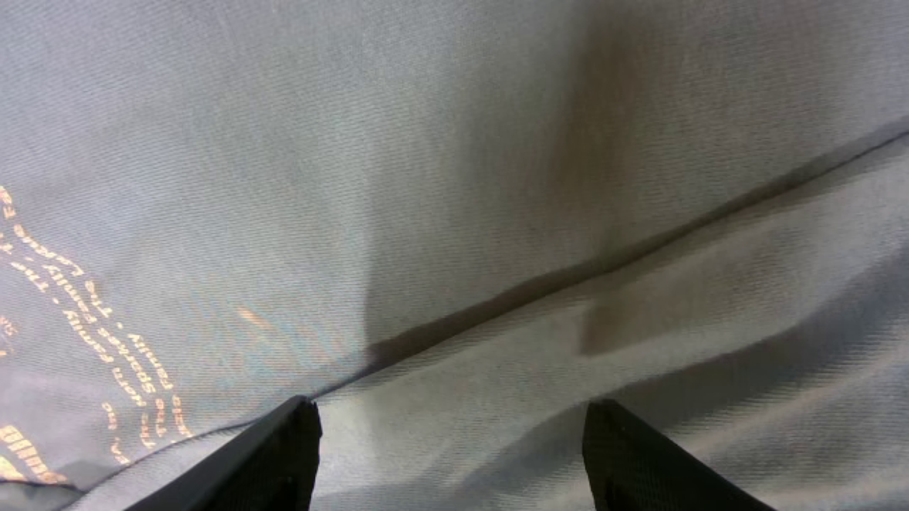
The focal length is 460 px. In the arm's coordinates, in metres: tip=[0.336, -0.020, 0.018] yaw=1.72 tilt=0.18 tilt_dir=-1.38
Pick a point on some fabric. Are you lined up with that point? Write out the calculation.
Fabric: pixel (541, 203)
Spot straight below the gripper: (469, 343)
Offset right in the image ≈ 0.016 m
Offset up in the image ≈ 0.039 m
Image right, in the arm's axes = (cos(yaw), sin(yaw)) = (cos(1.72), sin(1.72)) = (-0.149, 0.989)
Image up, in the arm's axes = (-sin(yaw), cos(yaw)) = (-0.989, -0.149)
Move = offset right * image right + offset up * image up = 0.016 * (-0.149, 0.989) + 0.039 * (-0.989, -0.149) = (-0.041, 0.010) m
Goal = tip + move = (0.336, -0.020) + (-0.041, 0.010) = (0.295, -0.010) m
Distance to move = sqrt((-0.041)^2 + 0.010^2) = 0.042 m
Lined up (within 0.02 m)? 0.042 >= 0.02, so no
